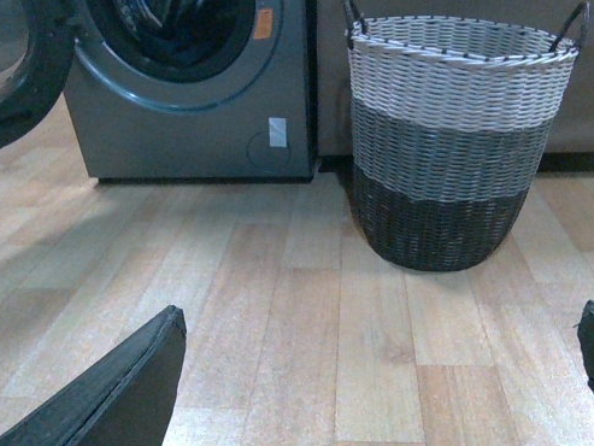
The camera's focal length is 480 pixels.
(1) Would you say the point at (160, 285) or the point at (111, 391) is farther from the camera?
Solution: point at (160, 285)
(2) Depth to the point at (159, 264), please. (in millimetres) Digits only.
Solution: 990
(3) depth of the point at (398, 389)
(in millimetres) Digits only.
Solution: 698
(4) Give the depth of the point at (88, 33) relative to the camera. (in millimetres) Digits only.
Solution: 1043
(5) Tell me how far into the scene the point at (18, 357) sits, measured from the camera. (in millimetres) Digits only.
Solution: 805
